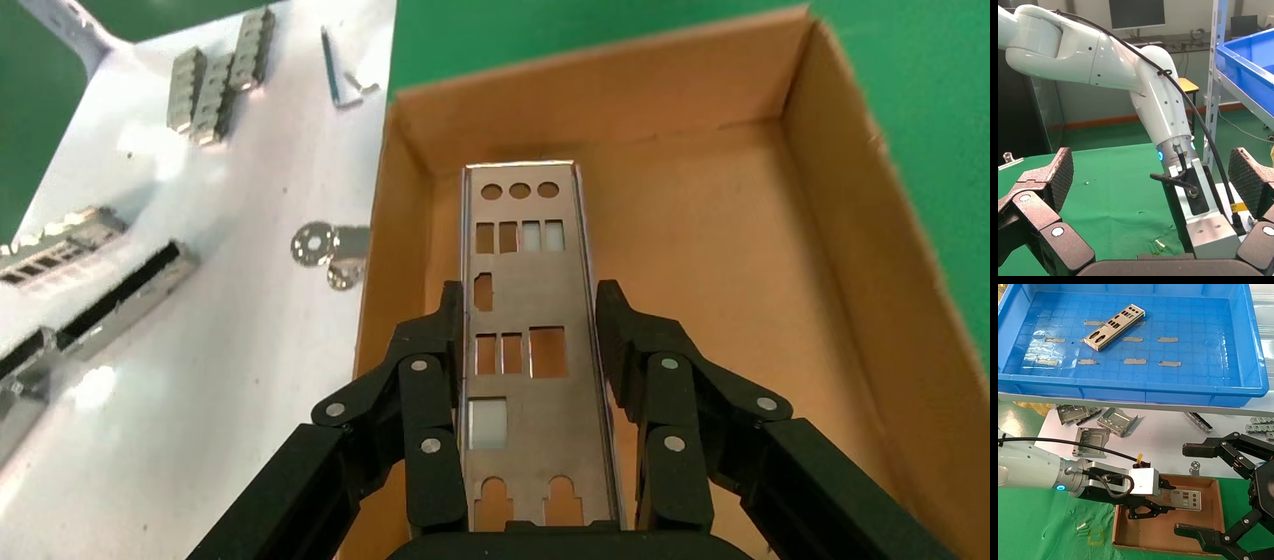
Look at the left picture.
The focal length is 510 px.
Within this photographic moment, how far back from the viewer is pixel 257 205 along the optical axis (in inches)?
17.71

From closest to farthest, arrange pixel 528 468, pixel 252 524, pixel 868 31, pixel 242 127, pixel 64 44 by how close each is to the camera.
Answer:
pixel 252 524
pixel 528 468
pixel 868 31
pixel 242 127
pixel 64 44

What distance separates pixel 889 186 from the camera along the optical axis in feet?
0.538

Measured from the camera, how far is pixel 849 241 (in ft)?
0.622

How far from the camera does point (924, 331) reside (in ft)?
0.508

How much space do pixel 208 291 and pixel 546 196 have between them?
13.87 inches

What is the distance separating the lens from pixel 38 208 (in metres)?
0.541

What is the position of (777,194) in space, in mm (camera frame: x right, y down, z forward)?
(126, -41, 226)

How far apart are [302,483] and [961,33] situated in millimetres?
339

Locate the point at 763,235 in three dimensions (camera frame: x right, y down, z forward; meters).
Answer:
(0.117, -0.022, 0.221)

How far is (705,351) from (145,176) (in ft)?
1.822

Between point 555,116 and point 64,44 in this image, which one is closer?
point 555,116

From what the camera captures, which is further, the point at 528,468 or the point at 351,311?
the point at 351,311

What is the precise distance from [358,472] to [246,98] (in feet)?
1.710

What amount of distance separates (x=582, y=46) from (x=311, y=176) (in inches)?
10.39

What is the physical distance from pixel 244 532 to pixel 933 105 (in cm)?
31.0

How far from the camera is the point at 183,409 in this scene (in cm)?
38.5

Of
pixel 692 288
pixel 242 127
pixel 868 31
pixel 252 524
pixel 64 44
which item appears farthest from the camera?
pixel 64 44

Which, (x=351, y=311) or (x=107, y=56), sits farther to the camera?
(x=107, y=56)

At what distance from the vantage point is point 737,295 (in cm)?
21.5

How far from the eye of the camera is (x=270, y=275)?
0.413m

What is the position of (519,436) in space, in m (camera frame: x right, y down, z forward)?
(0.006, 0.042, 0.143)

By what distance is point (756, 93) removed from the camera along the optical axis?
229 millimetres
